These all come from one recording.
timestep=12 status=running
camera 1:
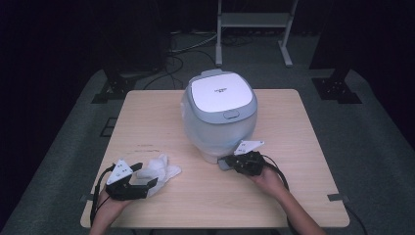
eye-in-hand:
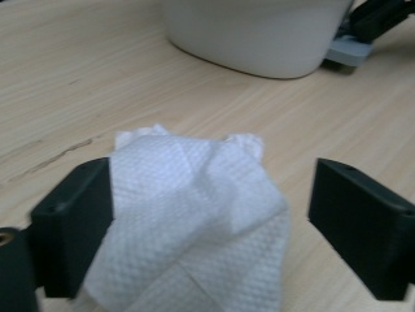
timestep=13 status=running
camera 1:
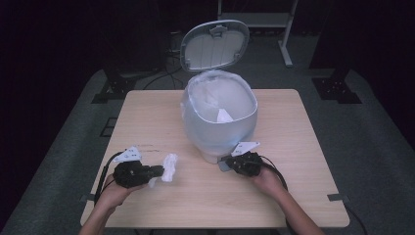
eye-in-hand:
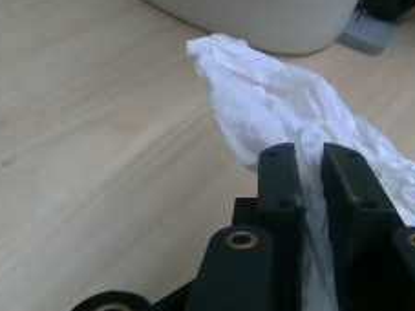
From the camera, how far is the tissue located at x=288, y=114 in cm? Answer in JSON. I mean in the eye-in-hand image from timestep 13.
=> {"value_cm": 12.1}
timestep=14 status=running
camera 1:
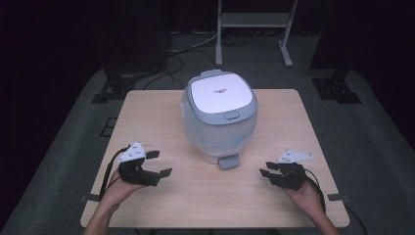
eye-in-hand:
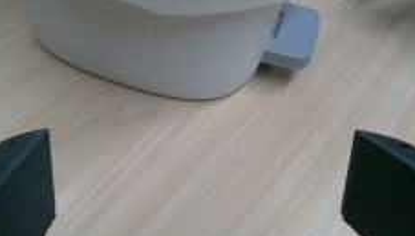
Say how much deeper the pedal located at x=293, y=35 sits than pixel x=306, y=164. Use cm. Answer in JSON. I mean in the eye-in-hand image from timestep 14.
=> {"value_cm": 4.0}
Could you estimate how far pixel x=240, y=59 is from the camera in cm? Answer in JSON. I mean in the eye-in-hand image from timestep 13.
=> {"value_cm": 13.2}
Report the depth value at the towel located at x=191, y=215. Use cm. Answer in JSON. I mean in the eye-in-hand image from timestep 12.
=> {"value_cm": 11.7}
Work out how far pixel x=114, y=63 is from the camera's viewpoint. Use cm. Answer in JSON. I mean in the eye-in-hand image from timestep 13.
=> {"value_cm": 24.8}
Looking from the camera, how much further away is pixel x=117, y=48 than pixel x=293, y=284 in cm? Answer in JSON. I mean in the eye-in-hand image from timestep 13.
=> {"value_cm": 17.7}
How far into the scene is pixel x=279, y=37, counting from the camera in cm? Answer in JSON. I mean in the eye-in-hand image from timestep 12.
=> {"value_cm": 23.9}
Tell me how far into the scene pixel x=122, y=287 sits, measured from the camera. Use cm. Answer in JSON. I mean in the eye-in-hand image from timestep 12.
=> {"value_cm": 10.4}
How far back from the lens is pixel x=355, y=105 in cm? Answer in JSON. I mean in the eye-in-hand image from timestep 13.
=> {"value_cm": 24.4}
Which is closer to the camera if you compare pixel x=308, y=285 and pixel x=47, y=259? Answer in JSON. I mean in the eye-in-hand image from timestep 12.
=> {"value": "pixel x=47, y=259"}
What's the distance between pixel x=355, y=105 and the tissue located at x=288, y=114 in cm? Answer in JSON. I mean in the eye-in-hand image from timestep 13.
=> {"value_cm": 14.3}
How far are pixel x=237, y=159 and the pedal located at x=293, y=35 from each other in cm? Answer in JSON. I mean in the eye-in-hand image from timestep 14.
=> {"value_cm": 10.5}
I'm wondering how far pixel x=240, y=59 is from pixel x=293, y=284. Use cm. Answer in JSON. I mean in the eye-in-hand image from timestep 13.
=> {"value_cm": 7.9}
